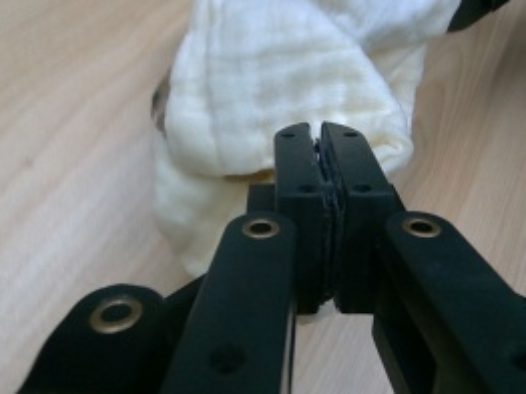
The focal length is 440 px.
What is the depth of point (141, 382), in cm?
5.2
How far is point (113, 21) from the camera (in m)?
0.212
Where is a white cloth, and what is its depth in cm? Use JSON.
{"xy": [304, 49], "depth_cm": 11.9}
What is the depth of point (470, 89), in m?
0.245
